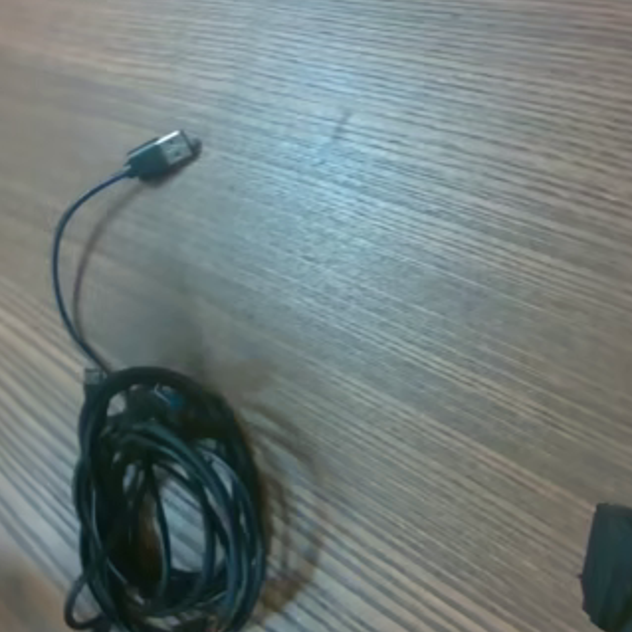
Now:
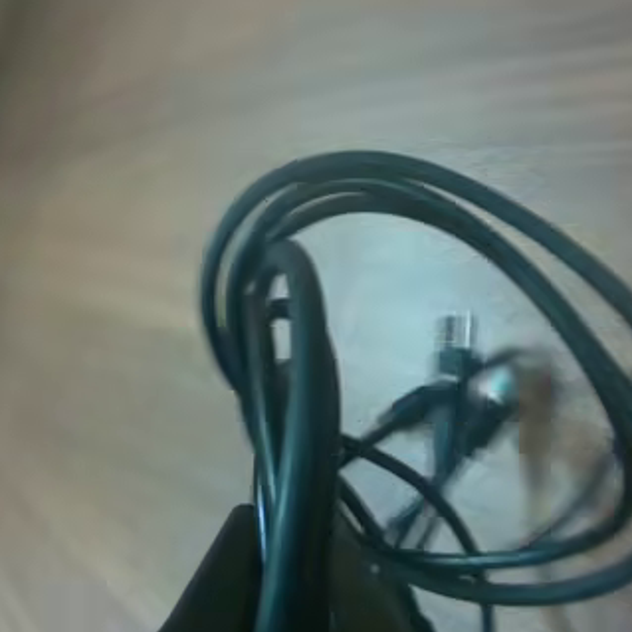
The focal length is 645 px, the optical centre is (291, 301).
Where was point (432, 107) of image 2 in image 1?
out of view
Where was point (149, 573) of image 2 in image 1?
[40, 314]
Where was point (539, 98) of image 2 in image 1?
out of view
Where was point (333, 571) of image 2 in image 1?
on the gripper
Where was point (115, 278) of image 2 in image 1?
out of view
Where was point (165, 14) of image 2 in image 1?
out of view
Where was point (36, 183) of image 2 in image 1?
out of view
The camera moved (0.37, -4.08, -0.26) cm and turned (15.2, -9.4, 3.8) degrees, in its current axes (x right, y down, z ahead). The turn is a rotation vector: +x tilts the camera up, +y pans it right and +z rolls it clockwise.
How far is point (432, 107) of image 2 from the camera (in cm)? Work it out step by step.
Match in image 1: out of view, so can't triangulate
Depth by eye ≈ 29.4 cm
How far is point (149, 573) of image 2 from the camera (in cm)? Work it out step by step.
Match in image 1: (40, 314)
Lens distortion: small
Corrected for the turn = (40, 314) rotated by (-15.2, 9.4, -3.8) degrees = (155, 499)
Shift in y = 499 − 573 = -74 px
Pixels from centre = 499 − 301 = 198 px
Depth = (focal length × move down − pixels from centre × move ahead) ÷ shift = (645 × (-4.08) − 198 × (-0.26)) ÷ (-74) = (-2631.6 − (-51.48)) ÷ (-74) = -2580.12 ÷ (-74) = 34.9 cm
